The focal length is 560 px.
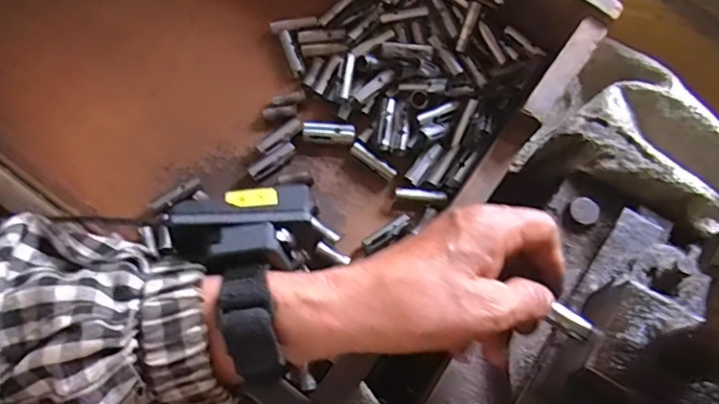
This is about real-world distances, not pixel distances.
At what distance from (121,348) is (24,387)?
4.1 centimetres

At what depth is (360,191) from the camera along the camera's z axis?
40.7 cm

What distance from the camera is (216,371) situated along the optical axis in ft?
0.817

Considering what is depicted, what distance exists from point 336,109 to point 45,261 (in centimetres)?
22.2

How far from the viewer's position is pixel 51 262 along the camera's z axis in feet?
0.893

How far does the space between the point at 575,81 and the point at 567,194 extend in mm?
125

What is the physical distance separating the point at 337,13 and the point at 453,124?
0.130 m

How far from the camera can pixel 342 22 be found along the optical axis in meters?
0.438

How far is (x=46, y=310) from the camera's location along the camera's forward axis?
0.232 m

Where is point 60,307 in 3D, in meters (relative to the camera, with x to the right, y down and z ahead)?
(-0.124, 0.044, 0.232)

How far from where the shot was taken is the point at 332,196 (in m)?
0.406

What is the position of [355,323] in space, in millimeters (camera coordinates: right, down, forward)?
(-2, 53, 246)

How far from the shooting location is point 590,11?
0.372m

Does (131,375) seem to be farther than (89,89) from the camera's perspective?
No

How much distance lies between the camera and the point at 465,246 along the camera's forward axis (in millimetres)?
261

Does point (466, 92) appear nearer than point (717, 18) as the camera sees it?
Yes

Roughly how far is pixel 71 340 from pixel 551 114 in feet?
1.216

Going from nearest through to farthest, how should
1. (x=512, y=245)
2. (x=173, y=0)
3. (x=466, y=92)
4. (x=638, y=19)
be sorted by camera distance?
(x=512, y=245)
(x=466, y=92)
(x=173, y=0)
(x=638, y=19)

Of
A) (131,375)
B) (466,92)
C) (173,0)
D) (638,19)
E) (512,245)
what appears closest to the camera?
(131,375)

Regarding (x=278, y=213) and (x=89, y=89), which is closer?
(x=278, y=213)

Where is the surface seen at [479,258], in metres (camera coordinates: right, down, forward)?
(0.056, 0.026, 0.260)

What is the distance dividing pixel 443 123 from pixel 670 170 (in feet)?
0.496

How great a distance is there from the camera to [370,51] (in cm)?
41.8
